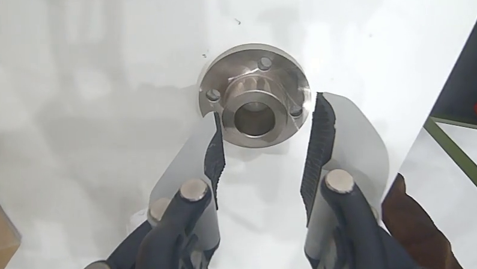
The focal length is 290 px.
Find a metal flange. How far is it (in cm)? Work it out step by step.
Position in the image: (254, 114)
Edges: (221, 55), (290, 136)
Apparent span = √((290 − 221)² + (136 − 55)²) = 106 px
Actual span ≈ 4.8 cm
Depth = focal length × actual span ÷ apparent span = 290 × 4.8 ÷ 106 = 13.1 cm
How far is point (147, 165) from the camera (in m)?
0.172
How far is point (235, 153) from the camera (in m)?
0.168
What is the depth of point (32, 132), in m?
0.157
